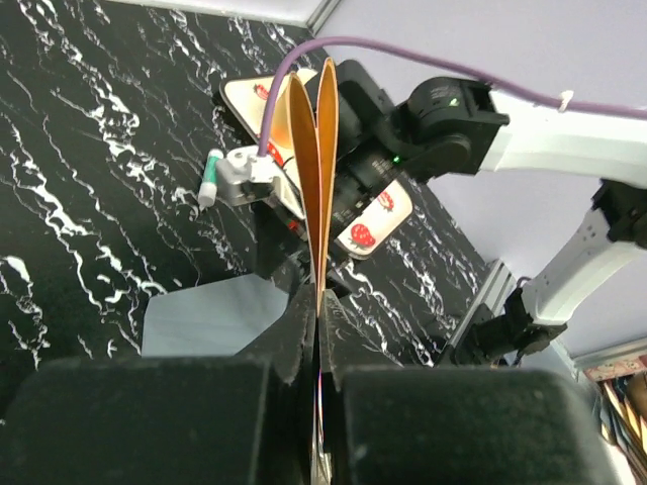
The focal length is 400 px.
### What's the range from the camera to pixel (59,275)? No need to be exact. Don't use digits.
Thirteen inches.

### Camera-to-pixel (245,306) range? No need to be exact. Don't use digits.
Seventeen inches.

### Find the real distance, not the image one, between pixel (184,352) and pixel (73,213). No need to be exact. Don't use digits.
Seven inches.

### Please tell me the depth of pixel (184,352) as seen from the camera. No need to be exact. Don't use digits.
Fifteen inches.

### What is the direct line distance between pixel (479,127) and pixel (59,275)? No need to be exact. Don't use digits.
Fifteen inches.

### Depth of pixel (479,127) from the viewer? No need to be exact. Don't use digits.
Thirteen inches.

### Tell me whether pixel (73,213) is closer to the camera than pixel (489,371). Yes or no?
No.

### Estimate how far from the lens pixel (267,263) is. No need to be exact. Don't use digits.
Eighteen inches.

